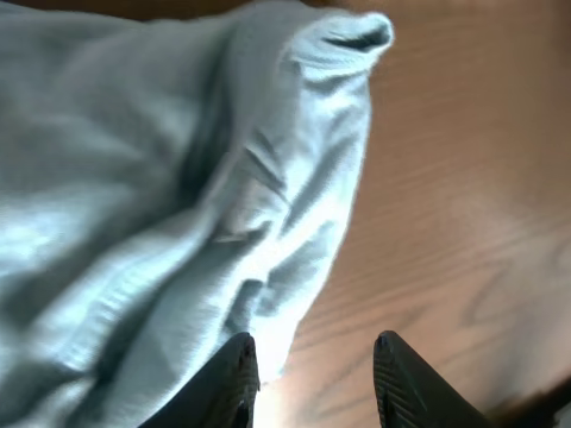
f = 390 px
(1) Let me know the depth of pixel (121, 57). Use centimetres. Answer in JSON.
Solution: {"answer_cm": 14.0}
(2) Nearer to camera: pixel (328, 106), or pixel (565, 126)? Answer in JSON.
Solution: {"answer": "pixel (328, 106)"}
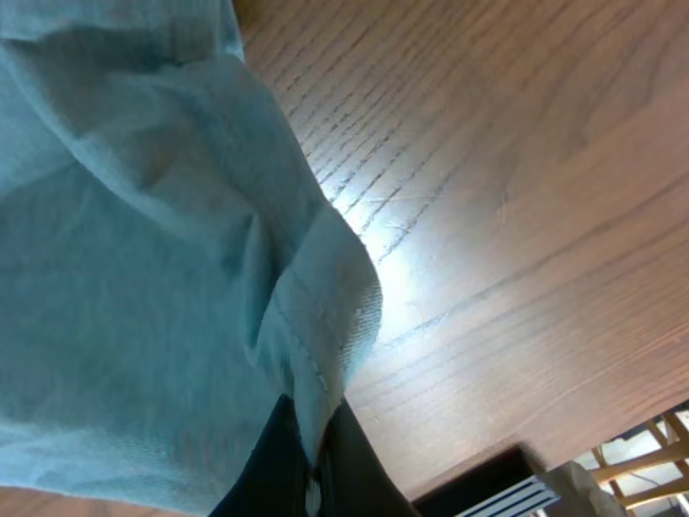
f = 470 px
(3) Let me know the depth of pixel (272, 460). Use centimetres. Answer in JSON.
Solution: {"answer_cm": 6.5}
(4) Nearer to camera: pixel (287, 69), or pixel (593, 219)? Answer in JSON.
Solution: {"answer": "pixel (287, 69)"}
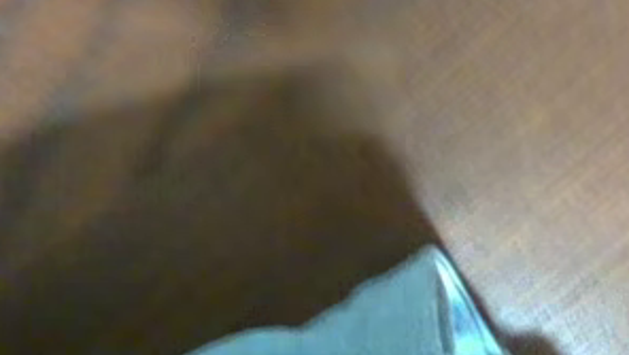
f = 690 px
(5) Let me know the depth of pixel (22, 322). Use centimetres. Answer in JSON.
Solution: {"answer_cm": 18.1}
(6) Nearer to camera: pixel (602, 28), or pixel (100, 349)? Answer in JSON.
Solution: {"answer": "pixel (602, 28)"}
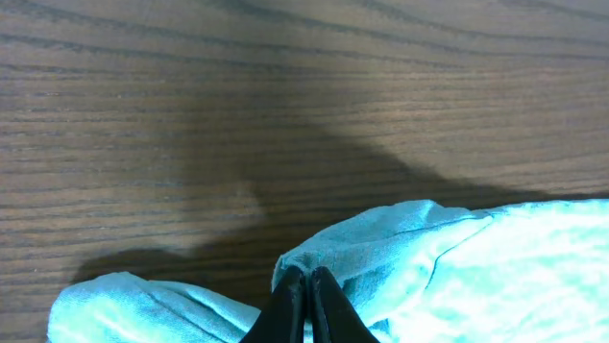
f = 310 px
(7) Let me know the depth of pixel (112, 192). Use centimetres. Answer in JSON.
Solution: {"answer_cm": 14.3}
